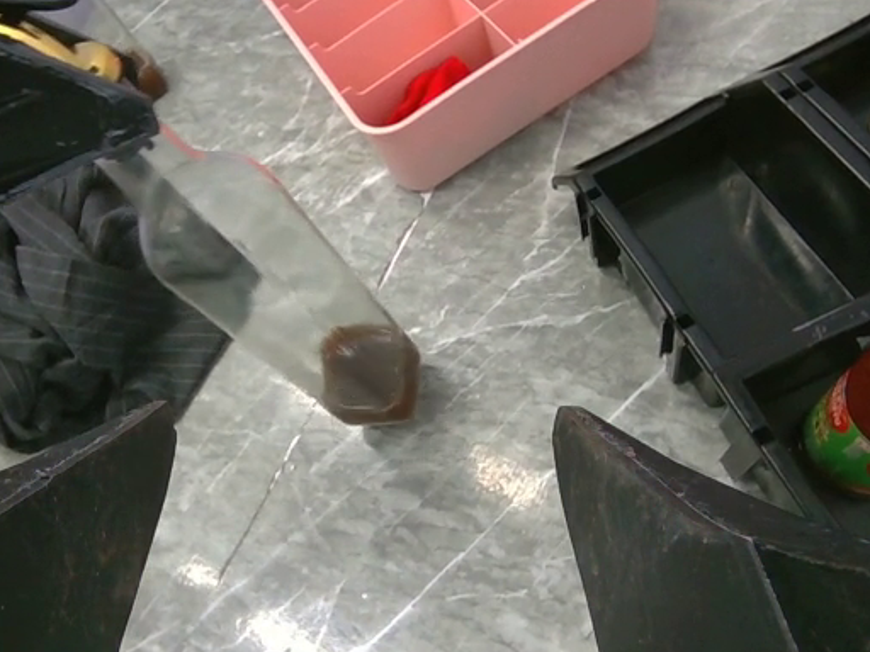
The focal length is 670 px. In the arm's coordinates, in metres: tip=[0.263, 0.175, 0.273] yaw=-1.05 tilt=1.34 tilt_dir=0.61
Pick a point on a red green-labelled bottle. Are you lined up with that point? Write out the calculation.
Red green-labelled bottle: pixel (858, 430)
Going straight down, the gripper lands at: (538, 565)
Error right in the picture ≈ 0.145 m
Error up in the picture ≈ 0.036 m
Picture right, in the arm's axes = (cos(yaw), sin(yaw)) = (cos(-1.05), sin(-1.05)) = (0.498, -0.867)
Picture up, in the arm's axes = (-sin(yaw), cos(yaw)) = (0.867, 0.498)
Move = error right × picture right + error up × picture up = 0.145 × (0.498, -0.867) + 0.036 × (0.867, 0.498) = (0.103, -0.108) m
Target = tip + move = (0.263, 0.175) + (0.103, -0.108) = (0.366, 0.067) m
Length of the move = √(0.103² + (-0.108)²) = 0.149 m
Lined up (within 0.02 m)? 0.149 ≥ 0.02, so no
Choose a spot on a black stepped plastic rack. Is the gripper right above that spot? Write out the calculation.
Black stepped plastic rack: pixel (753, 218)
Going straight down, the gripper lands at: (538, 565)
Error right in the picture ≈ 0.150 m
Error up in the picture ≈ 0.199 m
Picture right, in the arm's axes = (cos(yaw), sin(yaw)) = (cos(-1.05), sin(-1.05)) = (0.498, -0.867)
Picture up, in the arm's axes = (-sin(yaw), cos(yaw)) = (0.867, 0.498)
Move = error right × picture right + error up × picture up = 0.150 × (0.498, -0.867) + 0.199 × (0.867, 0.498) = (0.247, -0.031) m
Target = tip + move = (0.263, 0.175) + (0.247, -0.031) = (0.510, 0.144) m
Length of the move = √(0.247² + (-0.031)²) = 0.249 m
Lined up (within 0.02 m)? 0.249 ≥ 0.02, so no
